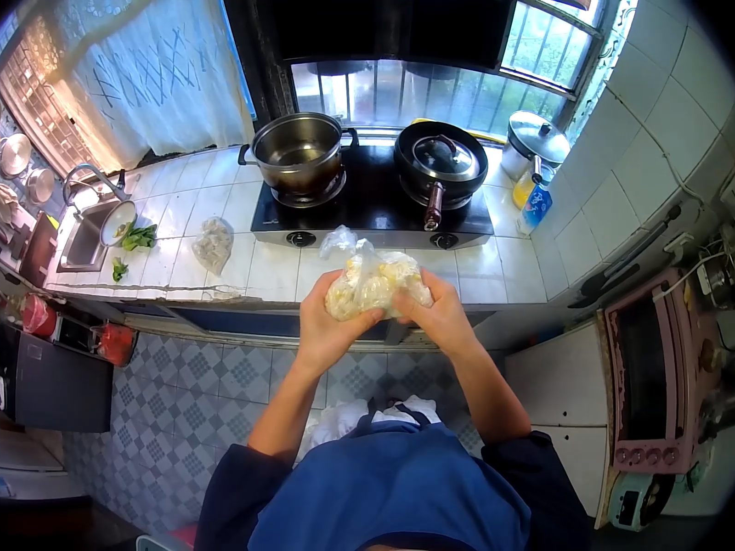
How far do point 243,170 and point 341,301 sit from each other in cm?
88.1

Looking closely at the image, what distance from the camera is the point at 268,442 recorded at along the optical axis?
1.056 feet

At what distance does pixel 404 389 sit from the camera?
4.513 ft

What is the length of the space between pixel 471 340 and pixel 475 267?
53.5 centimetres

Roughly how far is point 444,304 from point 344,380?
1.171 m

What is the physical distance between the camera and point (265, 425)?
327mm

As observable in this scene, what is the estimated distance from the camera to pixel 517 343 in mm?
1280

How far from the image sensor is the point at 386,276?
325 millimetres

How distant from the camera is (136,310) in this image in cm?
124.8

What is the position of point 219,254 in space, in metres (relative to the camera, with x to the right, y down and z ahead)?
(-0.449, -0.066, 0.777)

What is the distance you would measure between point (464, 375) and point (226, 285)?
70.7 centimetres

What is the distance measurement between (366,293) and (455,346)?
0.123 metres

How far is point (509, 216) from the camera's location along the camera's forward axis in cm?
91.2

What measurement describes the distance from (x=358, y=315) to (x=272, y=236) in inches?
22.00

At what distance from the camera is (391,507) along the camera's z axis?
0.209 metres

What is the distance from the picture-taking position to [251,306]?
0.764m

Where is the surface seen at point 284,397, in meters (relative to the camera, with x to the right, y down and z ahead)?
(-0.104, 0.154, 0.325)

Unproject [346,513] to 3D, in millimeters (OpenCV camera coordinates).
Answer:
(-16, 232, 203)
